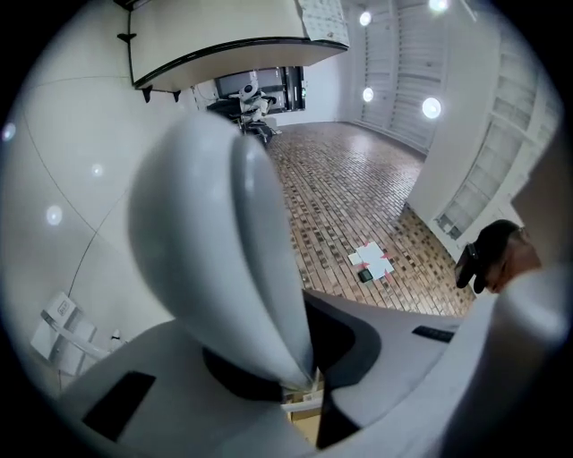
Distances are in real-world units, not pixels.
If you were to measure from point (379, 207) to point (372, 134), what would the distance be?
4090mm

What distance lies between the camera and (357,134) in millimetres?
3504

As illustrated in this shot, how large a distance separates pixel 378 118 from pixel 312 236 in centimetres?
631.0

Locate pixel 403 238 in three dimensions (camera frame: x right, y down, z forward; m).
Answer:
(1.106, 0.121, 1.059)

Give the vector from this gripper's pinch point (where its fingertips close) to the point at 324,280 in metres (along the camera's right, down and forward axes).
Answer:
(0.259, 0.344, 0.813)

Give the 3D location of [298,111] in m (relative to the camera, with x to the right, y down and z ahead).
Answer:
(0.448, -4.717, 4.562)

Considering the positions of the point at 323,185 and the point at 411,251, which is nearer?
the point at 411,251

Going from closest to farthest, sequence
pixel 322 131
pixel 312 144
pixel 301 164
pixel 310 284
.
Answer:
1. pixel 310 284
2. pixel 301 164
3. pixel 312 144
4. pixel 322 131

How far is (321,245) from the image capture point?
111.8 centimetres

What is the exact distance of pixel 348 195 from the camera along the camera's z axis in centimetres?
152.4

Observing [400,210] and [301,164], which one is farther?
[301,164]

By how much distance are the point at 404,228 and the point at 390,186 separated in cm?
79.4

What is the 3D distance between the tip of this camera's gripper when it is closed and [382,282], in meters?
1.08

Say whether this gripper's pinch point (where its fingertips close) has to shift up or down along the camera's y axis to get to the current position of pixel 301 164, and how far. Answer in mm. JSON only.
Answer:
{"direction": "up", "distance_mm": 1103}

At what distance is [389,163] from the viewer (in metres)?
2.10

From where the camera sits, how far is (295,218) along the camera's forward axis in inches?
53.13

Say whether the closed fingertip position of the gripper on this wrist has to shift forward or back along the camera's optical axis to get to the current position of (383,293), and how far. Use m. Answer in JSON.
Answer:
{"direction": "forward", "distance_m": 0.682}

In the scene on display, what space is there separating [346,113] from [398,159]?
15.030 ft

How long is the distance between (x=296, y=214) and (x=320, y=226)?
28.3cm

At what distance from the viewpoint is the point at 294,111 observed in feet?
14.86

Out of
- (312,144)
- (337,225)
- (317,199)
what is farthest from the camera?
(312,144)

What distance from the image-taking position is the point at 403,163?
2.12 meters

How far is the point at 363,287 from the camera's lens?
848mm

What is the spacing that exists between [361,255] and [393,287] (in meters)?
0.36

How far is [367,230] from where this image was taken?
46.05 inches

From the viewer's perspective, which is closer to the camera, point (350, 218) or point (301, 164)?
point (350, 218)

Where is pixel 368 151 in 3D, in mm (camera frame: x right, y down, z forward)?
(1765, -1629, 2481)
